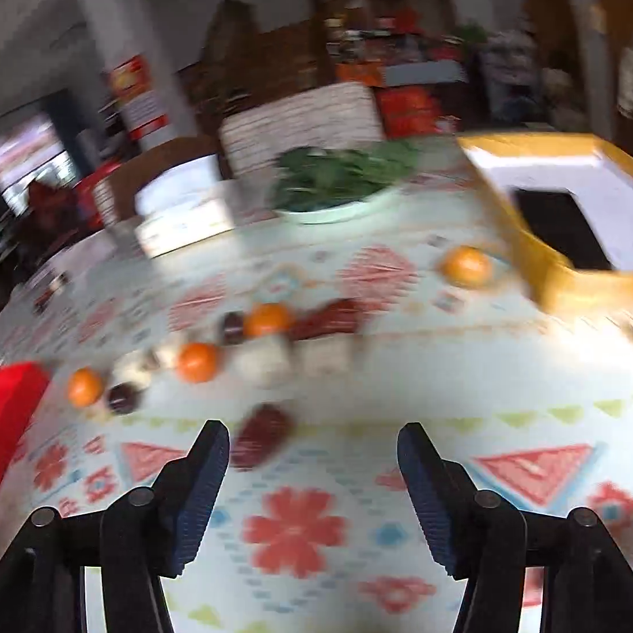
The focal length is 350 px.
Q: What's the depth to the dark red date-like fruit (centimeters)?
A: around 18.9cm
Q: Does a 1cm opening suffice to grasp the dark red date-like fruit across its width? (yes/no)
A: no
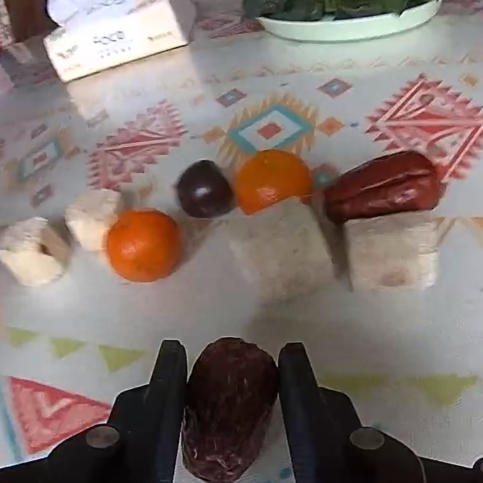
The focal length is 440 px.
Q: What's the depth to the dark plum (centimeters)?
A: around 19.6cm
